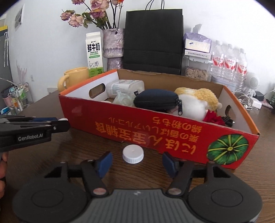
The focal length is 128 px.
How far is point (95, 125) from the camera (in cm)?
19.7
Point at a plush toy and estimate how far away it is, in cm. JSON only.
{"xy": [197, 101], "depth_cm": 18.5}
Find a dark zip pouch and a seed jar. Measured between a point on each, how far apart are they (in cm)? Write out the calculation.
Dark zip pouch: at (155, 100), depth ≈ 18.2 cm
Seed jar: at (196, 73), depth ≈ 43.4 cm
Offset in the image plane ≈ 25.9 cm
Depth offset = 43.4 - 18.2 = 25.2 cm
Total distance = √(offset in the image plane² + depth offset²) = √(25.9² + 25.2²) = 36.1 cm
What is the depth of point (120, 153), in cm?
18.4
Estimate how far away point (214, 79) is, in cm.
41.4
